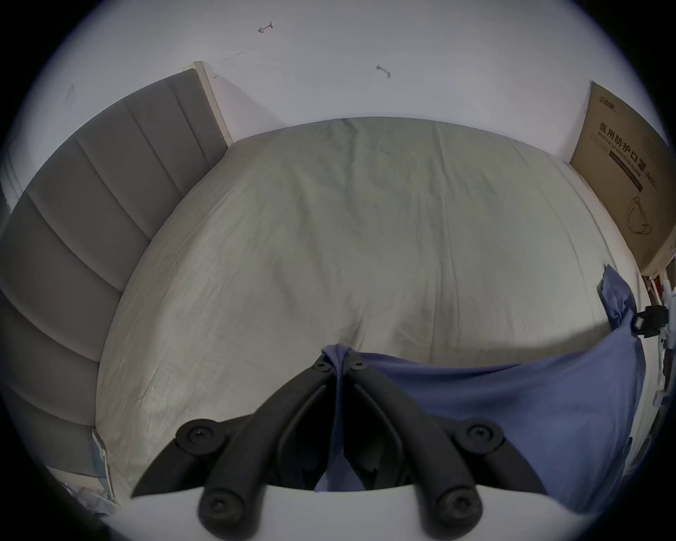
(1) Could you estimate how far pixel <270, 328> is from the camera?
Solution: Pixel <270, 328> sits about 19.0 centimetres away.
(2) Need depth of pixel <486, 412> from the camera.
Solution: Around 11.8 centimetres.
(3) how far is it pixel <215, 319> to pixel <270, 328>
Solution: It's about 7.7 centimetres.
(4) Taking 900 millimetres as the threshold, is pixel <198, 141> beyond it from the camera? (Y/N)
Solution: N
